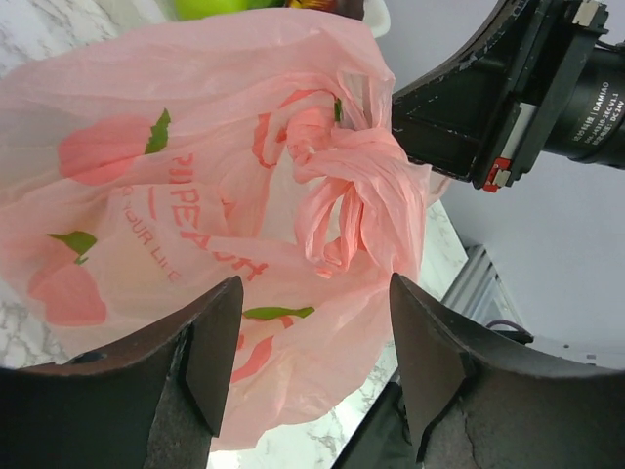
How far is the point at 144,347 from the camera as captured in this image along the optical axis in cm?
8.0

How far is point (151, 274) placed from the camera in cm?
21.8

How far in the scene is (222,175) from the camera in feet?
0.816

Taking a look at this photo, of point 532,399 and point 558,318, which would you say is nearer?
point 532,399

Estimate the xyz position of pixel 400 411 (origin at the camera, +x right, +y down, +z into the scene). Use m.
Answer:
(0.109, 0.232, 0.502)

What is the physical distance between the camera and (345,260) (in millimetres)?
193

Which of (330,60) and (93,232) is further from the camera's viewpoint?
(93,232)

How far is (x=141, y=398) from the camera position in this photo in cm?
6.8

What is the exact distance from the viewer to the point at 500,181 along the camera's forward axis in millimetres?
208

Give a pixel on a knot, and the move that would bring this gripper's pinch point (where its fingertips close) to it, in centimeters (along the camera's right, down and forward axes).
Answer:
(342, 195), offset (1.4, -3.9, 5.0)

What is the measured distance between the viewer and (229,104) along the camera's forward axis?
0.229 meters

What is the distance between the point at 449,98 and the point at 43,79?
235mm

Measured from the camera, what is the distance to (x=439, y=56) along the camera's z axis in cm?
64.2

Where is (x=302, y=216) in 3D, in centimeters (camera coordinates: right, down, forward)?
(-0.8, -1.0, 19.3)

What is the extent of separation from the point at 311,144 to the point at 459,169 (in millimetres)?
90

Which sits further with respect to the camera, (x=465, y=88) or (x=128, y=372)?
(x=465, y=88)

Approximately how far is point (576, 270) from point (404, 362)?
2.303 feet

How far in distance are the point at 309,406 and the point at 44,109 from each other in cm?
24.5
